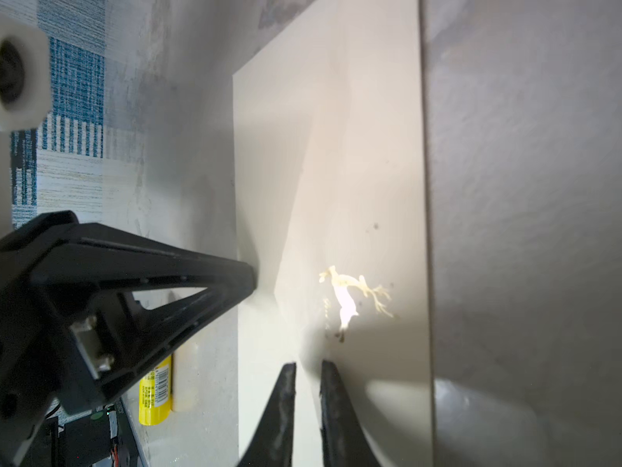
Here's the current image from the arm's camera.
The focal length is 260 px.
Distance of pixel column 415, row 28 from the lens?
approximately 7.9 centimetres

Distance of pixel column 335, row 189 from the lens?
approximately 10.1 centimetres

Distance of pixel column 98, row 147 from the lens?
approximately 59.3 centimetres

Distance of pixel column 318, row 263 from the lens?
approximately 10.8 centimetres

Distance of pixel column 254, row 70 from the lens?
approximately 13.9 centimetres

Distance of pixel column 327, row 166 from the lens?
approximately 10.3 centimetres

